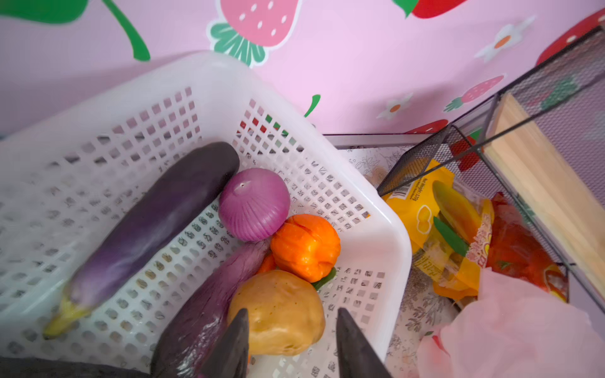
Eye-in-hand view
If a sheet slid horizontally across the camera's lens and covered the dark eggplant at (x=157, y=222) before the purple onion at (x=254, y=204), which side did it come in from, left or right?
left
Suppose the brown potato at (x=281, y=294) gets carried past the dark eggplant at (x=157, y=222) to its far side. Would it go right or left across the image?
left
